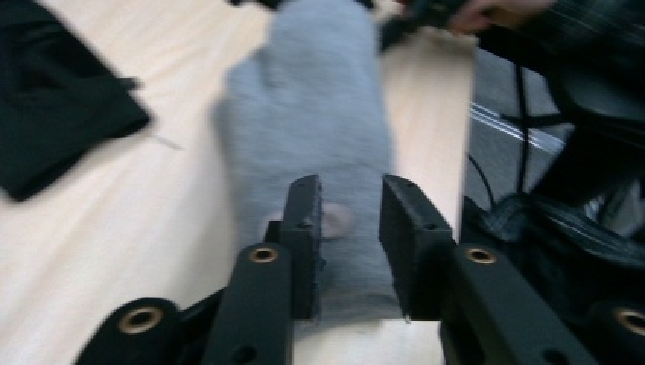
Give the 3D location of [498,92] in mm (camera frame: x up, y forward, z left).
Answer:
(366, 1324, -707)

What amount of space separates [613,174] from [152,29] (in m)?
0.49

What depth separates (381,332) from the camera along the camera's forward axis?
0.644 ft

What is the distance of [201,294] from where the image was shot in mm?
183

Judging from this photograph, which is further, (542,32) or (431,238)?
(542,32)

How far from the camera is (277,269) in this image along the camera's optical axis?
67mm

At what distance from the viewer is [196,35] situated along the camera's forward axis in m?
0.28

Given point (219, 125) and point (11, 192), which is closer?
point (11, 192)

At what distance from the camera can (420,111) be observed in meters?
0.30

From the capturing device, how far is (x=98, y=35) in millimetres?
259

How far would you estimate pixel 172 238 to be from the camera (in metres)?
0.20

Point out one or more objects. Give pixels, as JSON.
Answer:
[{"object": "mitten", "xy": [311, 114]}]

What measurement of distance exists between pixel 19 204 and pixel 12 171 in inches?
0.75

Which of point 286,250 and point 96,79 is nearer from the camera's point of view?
point 286,250

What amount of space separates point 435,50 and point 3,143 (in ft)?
1.20

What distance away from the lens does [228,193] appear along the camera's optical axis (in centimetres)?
21.7

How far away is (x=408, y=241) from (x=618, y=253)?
35.7cm

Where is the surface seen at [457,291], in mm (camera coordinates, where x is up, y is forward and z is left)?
(-23, 69, -28)
